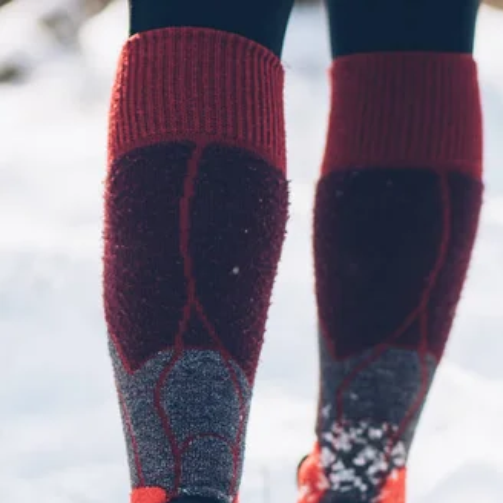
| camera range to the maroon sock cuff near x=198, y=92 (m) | 0.912 |
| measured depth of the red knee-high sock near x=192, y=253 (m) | 0.903 |
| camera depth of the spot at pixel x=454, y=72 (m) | 1.059 |
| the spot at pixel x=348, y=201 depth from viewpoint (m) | 1.077 |
